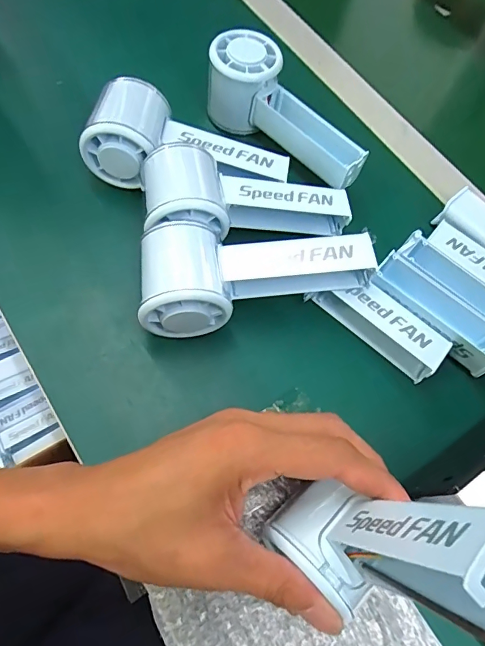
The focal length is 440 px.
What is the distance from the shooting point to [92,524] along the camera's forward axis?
199 mm

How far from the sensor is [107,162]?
0.325 metres

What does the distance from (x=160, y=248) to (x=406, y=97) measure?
73.98 inches

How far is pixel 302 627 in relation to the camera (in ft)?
0.784

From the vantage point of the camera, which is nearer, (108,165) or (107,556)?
(107,556)

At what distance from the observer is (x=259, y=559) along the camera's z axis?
201 millimetres

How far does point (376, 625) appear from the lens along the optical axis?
0.243 metres

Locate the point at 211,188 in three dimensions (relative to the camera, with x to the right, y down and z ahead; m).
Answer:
(-0.022, -0.096, 0.314)

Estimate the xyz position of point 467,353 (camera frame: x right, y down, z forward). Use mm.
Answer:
(154, 21, 303)

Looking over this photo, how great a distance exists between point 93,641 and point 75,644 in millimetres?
14

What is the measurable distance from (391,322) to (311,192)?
0.114m

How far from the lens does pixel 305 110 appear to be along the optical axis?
367mm

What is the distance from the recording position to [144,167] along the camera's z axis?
1.025 feet

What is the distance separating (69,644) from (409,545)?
0.986 ft

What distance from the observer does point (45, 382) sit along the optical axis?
0.918 ft

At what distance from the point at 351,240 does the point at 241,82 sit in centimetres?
16.2

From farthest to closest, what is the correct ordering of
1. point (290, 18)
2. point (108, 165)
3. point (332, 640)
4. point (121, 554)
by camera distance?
1. point (290, 18)
2. point (108, 165)
3. point (332, 640)
4. point (121, 554)

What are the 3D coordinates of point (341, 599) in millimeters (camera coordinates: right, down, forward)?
(45, 125, 200)

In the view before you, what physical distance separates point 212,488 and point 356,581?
8.0 cm

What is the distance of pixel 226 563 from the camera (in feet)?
0.645

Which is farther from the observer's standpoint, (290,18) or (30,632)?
(290,18)

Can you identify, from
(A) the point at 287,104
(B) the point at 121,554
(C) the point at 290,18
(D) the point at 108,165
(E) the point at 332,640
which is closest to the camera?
(B) the point at 121,554

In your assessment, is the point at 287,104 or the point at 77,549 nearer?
the point at 77,549
